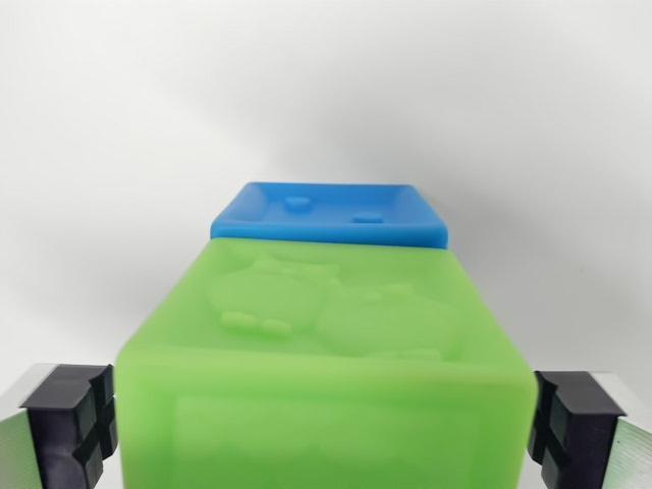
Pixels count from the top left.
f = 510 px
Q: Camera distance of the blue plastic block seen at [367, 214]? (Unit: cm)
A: 12.3cm
